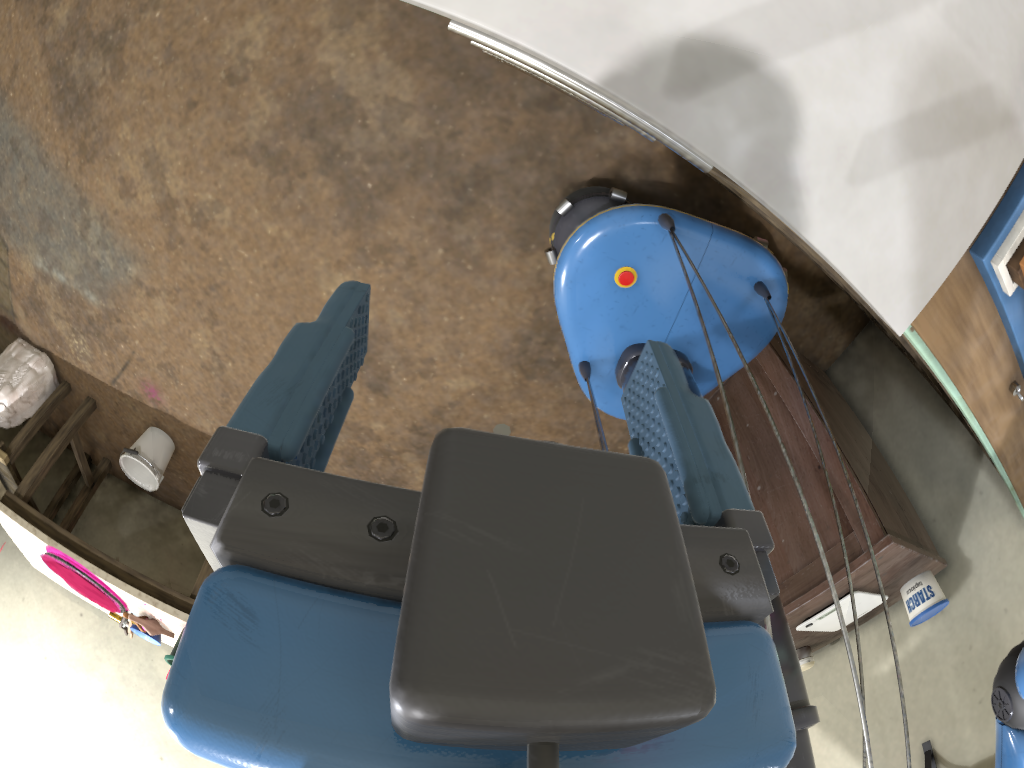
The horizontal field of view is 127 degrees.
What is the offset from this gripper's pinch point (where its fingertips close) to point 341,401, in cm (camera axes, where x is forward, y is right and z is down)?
(-2.7, -4.8, 1.9)

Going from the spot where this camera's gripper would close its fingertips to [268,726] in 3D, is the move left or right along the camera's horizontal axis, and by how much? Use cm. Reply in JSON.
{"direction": "left", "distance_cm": 2.6}

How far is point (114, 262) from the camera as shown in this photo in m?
1.125

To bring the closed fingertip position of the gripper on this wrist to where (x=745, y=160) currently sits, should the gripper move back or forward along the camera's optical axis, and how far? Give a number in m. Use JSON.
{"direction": "forward", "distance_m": 0.026}

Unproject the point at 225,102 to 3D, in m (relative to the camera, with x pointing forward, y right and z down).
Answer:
(0.870, -0.739, -0.726)

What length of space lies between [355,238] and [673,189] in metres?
0.831

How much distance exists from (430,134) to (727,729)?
1142mm

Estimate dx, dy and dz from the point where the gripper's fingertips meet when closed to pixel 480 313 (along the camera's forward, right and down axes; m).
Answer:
(1.115, -0.085, -0.183)

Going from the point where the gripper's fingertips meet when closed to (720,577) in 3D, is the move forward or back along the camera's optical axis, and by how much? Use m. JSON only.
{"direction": "back", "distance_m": 0.087}

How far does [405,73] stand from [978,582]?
1.830m

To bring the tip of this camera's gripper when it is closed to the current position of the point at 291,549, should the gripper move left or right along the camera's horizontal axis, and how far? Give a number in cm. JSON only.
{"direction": "left", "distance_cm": 3.0}

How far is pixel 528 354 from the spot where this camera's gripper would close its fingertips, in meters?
1.202

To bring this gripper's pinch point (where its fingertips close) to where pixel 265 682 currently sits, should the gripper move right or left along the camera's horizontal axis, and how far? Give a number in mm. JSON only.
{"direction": "left", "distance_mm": 28}

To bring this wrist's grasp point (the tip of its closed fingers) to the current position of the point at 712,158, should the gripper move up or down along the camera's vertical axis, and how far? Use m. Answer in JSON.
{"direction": "up", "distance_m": 0.092}

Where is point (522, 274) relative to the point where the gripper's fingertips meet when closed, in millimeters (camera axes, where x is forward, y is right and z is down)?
(1040, 30, -276)

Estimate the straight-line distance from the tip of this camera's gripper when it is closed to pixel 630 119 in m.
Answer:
0.206

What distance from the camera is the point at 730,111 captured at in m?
0.169

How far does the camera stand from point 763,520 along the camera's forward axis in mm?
95

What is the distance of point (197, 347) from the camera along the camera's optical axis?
1347 millimetres

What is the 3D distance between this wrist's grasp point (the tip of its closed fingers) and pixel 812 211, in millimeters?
182
